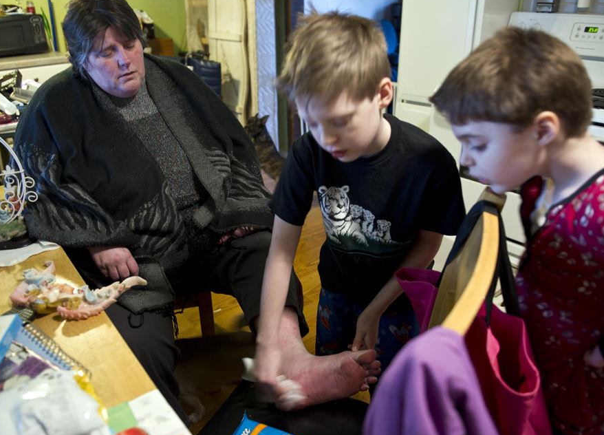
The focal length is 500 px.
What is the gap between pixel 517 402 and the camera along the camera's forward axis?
56 cm

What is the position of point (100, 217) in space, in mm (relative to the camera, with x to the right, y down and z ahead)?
(-568, -1, 1409)

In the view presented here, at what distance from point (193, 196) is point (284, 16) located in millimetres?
2571

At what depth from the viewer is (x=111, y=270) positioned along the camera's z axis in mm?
1383

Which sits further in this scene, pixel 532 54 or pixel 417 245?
pixel 417 245

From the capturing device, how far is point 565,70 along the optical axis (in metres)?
0.63

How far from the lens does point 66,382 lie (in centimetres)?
67

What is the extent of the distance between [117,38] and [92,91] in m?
0.19

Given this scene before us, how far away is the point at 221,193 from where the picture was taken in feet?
5.17

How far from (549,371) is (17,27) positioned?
3516 millimetres

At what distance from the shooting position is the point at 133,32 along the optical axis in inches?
57.4

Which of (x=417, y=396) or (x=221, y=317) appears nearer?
(x=417, y=396)

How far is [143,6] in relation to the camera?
13.1 ft

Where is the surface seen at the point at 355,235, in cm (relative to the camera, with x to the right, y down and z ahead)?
(11, 4, 105)

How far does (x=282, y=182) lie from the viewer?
1061 mm

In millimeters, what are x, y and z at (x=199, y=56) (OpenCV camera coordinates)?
(-740, -1162, 3627)

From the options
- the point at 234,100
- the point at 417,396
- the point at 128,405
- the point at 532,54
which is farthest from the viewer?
the point at 234,100

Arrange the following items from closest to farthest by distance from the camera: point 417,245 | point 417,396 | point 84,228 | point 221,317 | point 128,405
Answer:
point 417,396, point 128,405, point 417,245, point 84,228, point 221,317

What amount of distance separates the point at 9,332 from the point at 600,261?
35.0 inches

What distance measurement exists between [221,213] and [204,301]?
32 centimetres

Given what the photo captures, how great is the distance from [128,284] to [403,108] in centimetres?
188

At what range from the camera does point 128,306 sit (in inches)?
50.5
